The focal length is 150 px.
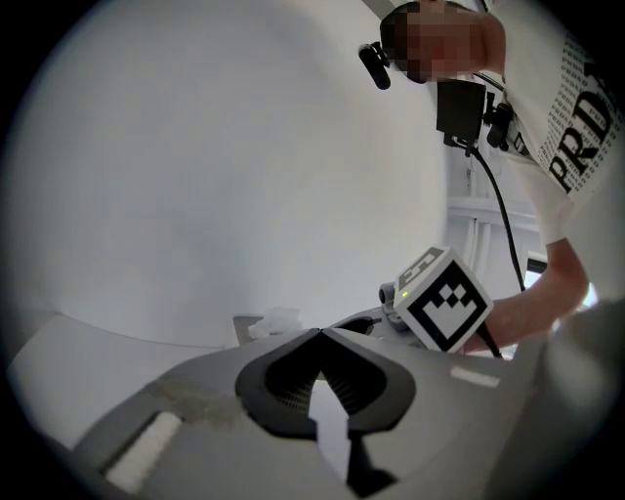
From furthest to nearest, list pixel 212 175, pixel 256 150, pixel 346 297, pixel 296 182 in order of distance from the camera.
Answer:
pixel 346 297 → pixel 296 182 → pixel 256 150 → pixel 212 175

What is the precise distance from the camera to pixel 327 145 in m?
0.28

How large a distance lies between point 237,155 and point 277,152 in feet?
0.23

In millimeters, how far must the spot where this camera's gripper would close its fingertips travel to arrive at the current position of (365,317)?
83

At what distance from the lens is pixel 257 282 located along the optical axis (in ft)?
0.82

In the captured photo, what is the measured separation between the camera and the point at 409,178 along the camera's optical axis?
53.3cm

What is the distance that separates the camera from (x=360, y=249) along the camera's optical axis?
408mm

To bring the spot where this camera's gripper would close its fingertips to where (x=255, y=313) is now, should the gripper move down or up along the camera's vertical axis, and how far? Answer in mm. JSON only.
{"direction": "down", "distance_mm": 66}

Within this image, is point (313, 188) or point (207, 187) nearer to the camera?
point (207, 187)

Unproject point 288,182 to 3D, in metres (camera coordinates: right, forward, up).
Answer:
(-0.047, 0.250, 0.124)

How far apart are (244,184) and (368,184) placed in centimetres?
33.0

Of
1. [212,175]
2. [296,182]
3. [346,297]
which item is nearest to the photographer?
[212,175]

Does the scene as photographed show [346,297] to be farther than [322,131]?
Yes

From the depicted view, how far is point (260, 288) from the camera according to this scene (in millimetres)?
253

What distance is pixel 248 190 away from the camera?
213mm

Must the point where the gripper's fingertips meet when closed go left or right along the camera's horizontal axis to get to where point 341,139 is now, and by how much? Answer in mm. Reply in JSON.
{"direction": "right", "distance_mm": 56}

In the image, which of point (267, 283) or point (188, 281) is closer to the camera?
point (188, 281)

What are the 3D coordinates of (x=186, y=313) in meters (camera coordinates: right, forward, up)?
(-0.203, 0.179, -0.100)

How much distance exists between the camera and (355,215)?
1.224 ft

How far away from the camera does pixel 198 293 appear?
190 mm

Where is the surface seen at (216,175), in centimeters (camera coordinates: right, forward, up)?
(-14.4, 17.9, 11.1)

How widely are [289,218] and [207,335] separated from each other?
0.26 m

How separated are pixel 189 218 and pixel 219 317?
168mm

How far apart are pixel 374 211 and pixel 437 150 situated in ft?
3.67

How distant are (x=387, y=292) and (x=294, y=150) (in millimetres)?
277

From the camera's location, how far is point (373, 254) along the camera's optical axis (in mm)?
452

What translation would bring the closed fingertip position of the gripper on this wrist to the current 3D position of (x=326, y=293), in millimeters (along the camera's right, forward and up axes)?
(22, 247, -53)
